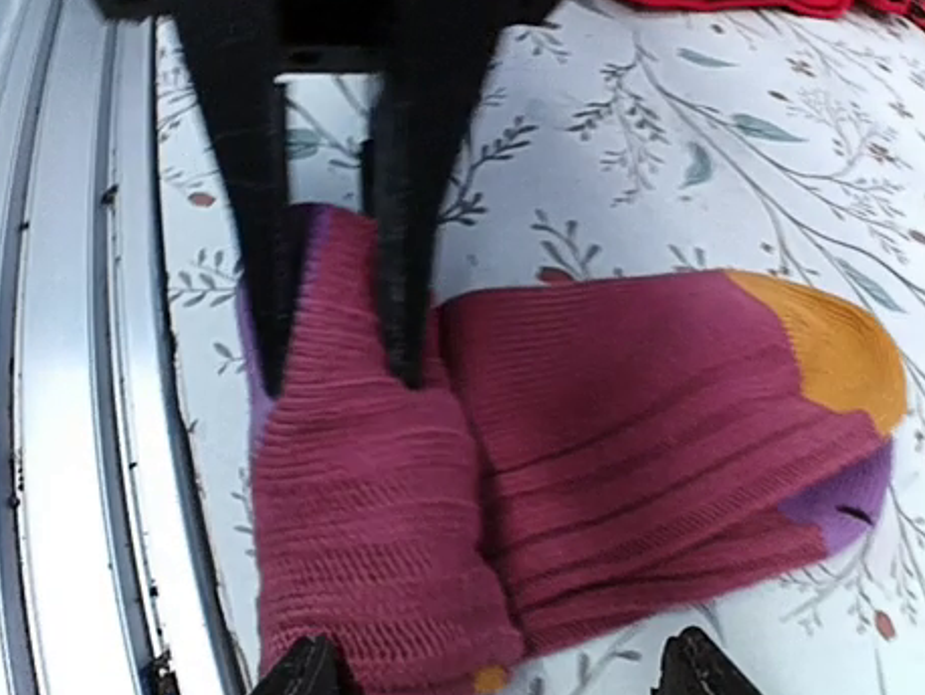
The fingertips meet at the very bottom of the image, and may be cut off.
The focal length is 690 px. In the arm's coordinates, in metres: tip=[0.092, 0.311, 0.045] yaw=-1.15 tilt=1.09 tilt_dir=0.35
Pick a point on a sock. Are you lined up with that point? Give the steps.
Sock: at (368, 518)
Going straight down, the gripper lands at: (493, 670)
Error right in the picture ≈ -0.020 m
Error up in the picture ≈ 0.021 m
Picture right, in the arm's axes = (cos(yaw), sin(yaw)) = (cos(-1.15), sin(-1.15)) = (0.408, -0.913)
Picture up, in the arm's axes = (-sin(yaw), cos(yaw)) = (0.913, 0.408)
Move = error right × picture right + error up × picture up = -0.020 × (0.408, -0.913) + 0.021 × (0.913, 0.408) = (0.011, 0.027) m
Goal = tip + move = (0.092, 0.311) + (0.011, 0.027) = (0.103, 0.338) m
Distance to move = √(0.011² + 0.027²) = 0.029 m
Lined up (within 0.02 m)? 0.029 ≥ 0.02, so no
